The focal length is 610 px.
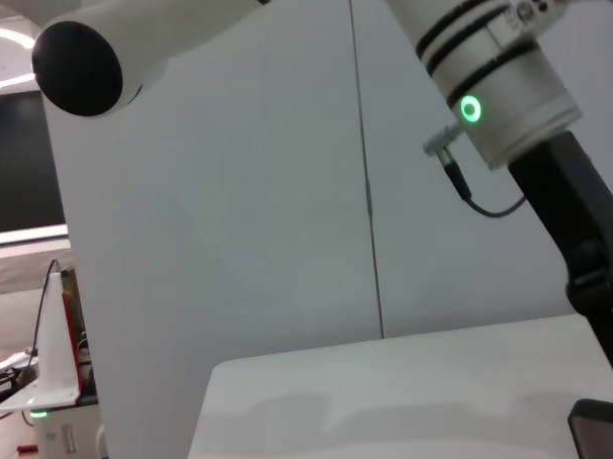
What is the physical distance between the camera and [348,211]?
74.7 centimetres

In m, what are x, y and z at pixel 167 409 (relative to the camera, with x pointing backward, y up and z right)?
(-0.787, -0.231, -0.178)

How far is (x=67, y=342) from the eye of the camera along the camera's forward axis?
209.6 centimetres

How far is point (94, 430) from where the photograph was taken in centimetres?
204.0

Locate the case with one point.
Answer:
[601,436]

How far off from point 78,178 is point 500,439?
54.8 centimetres

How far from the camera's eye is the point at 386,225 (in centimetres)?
75.0

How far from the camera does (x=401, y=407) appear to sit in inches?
22.70

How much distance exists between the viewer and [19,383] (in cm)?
282.4

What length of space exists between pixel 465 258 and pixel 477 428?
0.28m

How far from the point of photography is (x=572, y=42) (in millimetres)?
730

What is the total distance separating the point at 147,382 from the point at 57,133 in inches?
12.81

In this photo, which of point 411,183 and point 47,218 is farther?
point 47,218

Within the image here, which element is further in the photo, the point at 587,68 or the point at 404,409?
the point at 587,68

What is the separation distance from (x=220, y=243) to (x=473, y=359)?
32.6cm

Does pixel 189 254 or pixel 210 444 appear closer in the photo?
pixel 210 444

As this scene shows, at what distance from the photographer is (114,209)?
75.1 centimetres

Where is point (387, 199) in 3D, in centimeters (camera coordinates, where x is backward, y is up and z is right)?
(-74.5, 3.6, 9.9)
